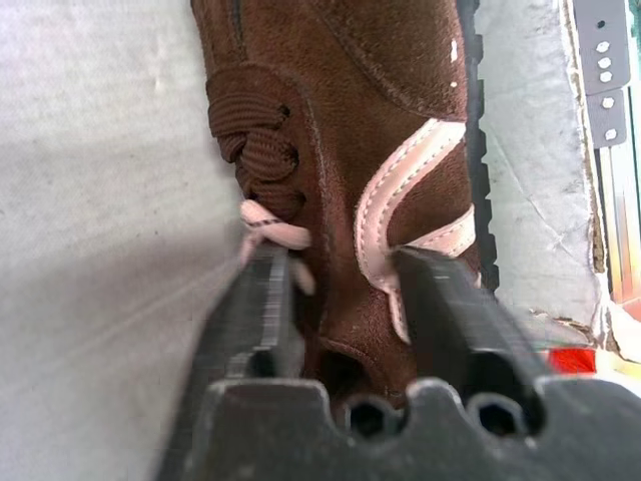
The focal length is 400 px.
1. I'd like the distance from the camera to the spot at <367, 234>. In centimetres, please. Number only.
9.8
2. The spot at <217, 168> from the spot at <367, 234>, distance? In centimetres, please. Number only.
4.7
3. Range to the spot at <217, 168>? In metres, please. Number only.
0.113
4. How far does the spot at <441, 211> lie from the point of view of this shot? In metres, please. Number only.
0.101
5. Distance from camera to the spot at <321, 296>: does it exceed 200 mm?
nope
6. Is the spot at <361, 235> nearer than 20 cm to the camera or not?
yep
